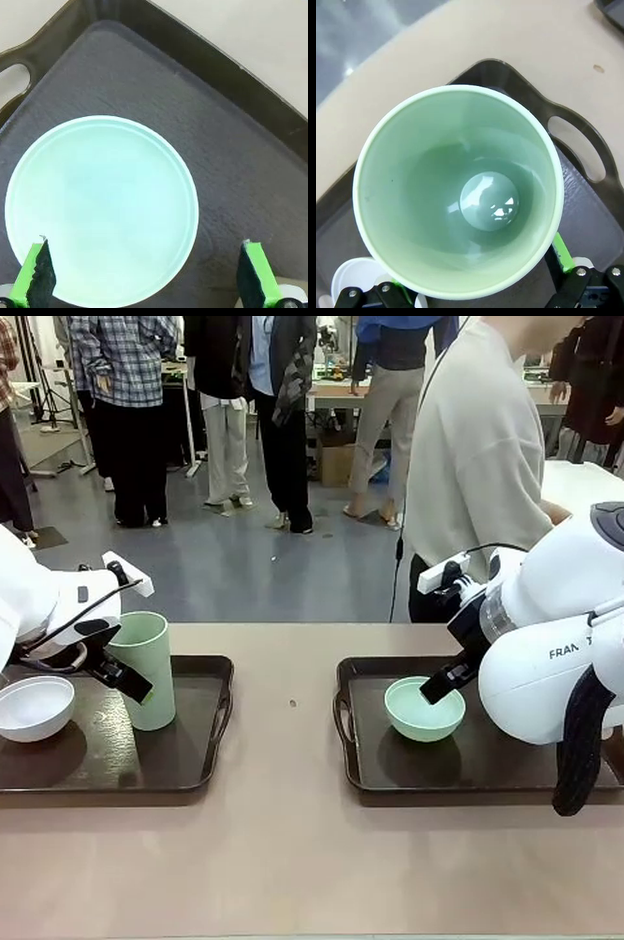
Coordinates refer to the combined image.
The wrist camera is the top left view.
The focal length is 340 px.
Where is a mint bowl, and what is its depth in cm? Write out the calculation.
Position in the image: (103, 204)
Opposite edges: (28, 148), (176, 274)
Span in the image = √((176 − 28)² + (274 − 148)²) = 194 px
Real span ≈ 11.8 cm
Depth = focal length × real span ÷ span in the image = 340 × 11.8 ÷ 194 = 20.7 cm
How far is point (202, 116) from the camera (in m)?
0.268
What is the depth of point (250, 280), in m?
0.114
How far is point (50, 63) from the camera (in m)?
0.254
